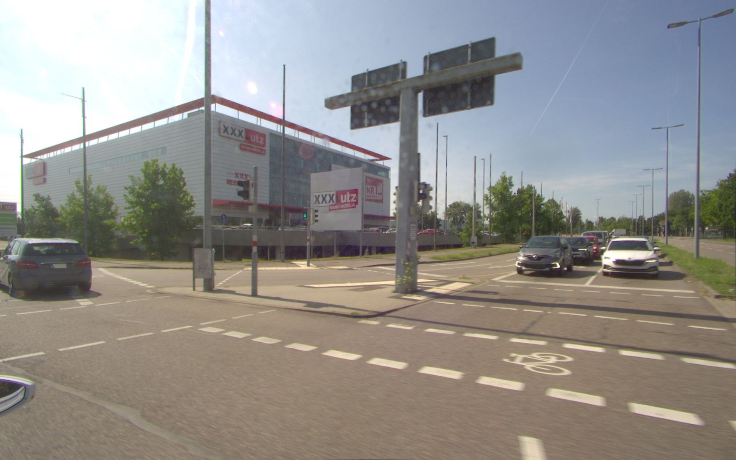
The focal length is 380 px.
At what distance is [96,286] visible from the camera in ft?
36.4

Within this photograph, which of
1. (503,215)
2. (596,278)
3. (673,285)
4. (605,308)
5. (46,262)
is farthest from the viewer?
(503,215)

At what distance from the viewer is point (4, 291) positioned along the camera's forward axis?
35.3ft

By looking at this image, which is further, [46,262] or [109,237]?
[109,237]

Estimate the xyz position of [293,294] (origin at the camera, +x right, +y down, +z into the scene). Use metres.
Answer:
(-2.09, 1.55, 10.54)

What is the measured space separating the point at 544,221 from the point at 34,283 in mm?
71762

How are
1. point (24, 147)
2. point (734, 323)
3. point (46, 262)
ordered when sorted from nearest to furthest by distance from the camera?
point (734, 323) → point (46, 262) → point (24, 147)

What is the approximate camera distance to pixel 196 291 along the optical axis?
11.4 meters

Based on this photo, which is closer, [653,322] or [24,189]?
[653,322]

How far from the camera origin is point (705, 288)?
11053mm

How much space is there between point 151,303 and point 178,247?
1159 inches

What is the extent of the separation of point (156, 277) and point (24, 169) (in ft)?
108

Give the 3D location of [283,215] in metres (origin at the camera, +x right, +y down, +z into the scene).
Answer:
(-5.14, -1.24, 22.70)

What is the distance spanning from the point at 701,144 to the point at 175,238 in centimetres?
3644

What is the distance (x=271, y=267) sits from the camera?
2039 cm

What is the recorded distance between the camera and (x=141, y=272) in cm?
1740

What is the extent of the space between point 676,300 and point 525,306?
13.2ft

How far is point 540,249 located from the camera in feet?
50.4

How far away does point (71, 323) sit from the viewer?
22.7 feet

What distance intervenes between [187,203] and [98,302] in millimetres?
26062

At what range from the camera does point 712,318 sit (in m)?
7.43

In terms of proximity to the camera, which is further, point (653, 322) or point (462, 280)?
point (462, 280)

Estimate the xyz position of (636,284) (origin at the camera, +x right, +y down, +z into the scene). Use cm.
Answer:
(891, 152, 1249)
